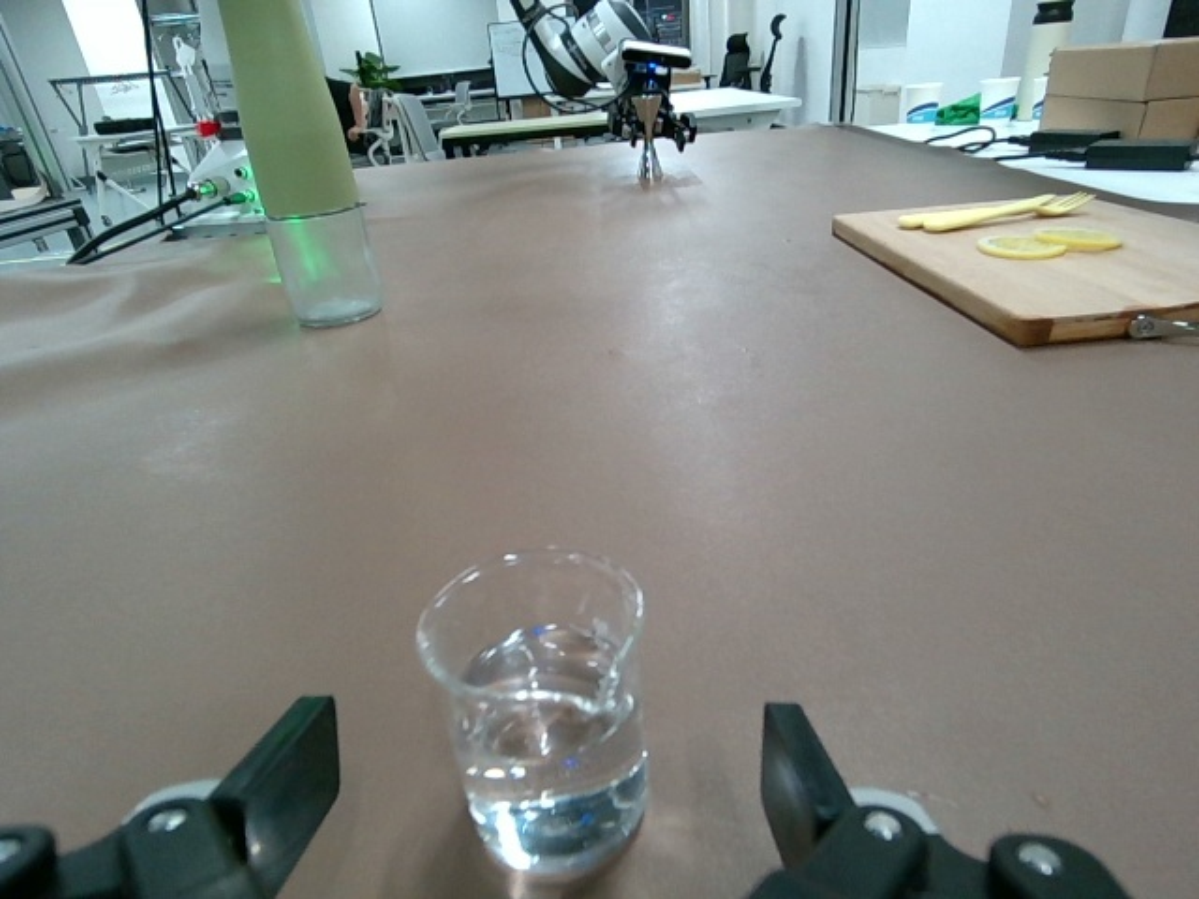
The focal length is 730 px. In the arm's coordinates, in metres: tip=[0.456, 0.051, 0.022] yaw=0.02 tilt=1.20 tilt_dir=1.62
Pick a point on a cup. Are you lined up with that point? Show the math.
Cup: pixel (527, 637)
Where the gripper would land if lowered straight down: (558, 728)
Gap right in the picture: about -0.013 m
Gap up in the picture: about 0.048 m
Picture right, in the arm's axes = (cos(yaw), sin(yaw)) = (cos(0.02), sin(0.02)) = (1.000, 0.020)
Picture up, in the arm's axes = (-sin(yaw), cos(yaw)) = (-0.020, 1.000)
Move = gap right * picture right + gap up * picture up = -0.013 * (1.000, 0.020) + 0.048 * (-0.020, 1.000) = (-0.014, 0.048) m
Target = tip + move = (0.456, 0.051) + (-0.014, 0.048) = (0.442, 0.099) m
Distance to move = sqrt((-0.014)^2 + 0.048^2) = 0.050 m
Lined up (within 0.02 m)? 0.050 >= 0.02, so no
